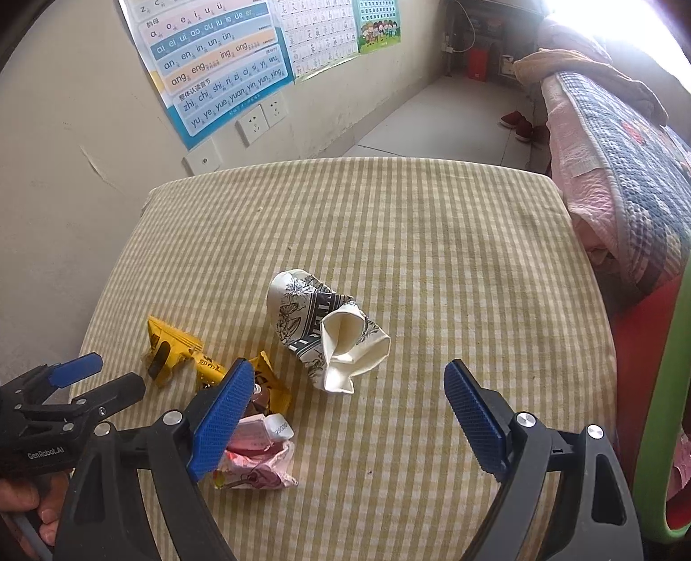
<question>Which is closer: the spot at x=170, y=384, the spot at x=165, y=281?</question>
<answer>The spot at x=170, y=384</answer>
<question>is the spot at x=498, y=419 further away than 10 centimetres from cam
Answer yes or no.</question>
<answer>No</answer>
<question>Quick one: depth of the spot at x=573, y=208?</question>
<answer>22 centimetres</answer>
